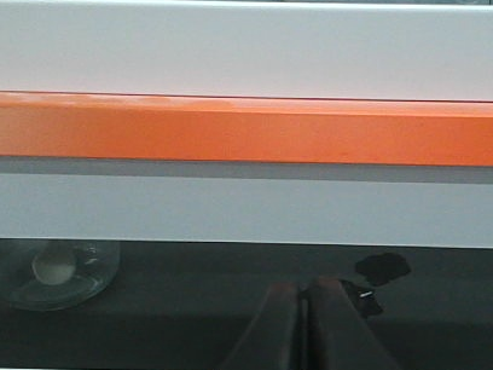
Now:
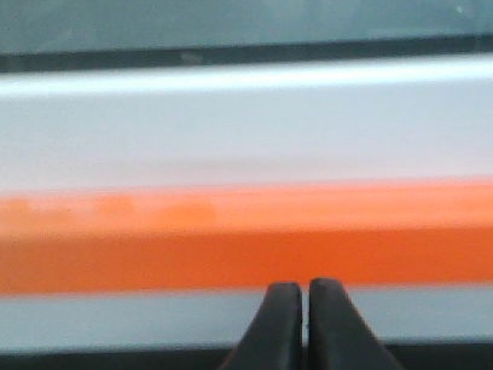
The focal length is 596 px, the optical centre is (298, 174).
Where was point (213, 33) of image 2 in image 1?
hidden
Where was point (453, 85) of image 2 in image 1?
[405, 22]
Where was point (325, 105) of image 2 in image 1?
[318, 31]
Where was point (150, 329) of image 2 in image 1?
[174, 207]
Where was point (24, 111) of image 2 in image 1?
[108, 23]
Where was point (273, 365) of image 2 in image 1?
on the gripper
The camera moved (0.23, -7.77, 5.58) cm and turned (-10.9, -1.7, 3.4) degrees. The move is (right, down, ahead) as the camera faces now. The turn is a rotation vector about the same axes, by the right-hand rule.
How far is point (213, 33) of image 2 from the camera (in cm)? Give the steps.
Same point in image 1: hidden, so can't triangulate
Depth by eye ≈ 90.8 cm
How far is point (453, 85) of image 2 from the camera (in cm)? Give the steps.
Same point in image 1: (405, 22)
Lens distortion: small
With the camera's turn undone = (405, 22) rotated by (10.9, 1.7, -3.4) degrees = (418, -115)
Parallax in y = -115 - 85 = -200 px
Pixels from centre = -115 - 174 = -289 px
Depth = (focal length · move down - pixels from centre · move ahead) / parallax = (596 · (-7.77) - (-289) · 5.58) / (-200) = (-4630.92 - (-1612.62)) / (-200) = -3018.3 / (-200) = 15.1 cm
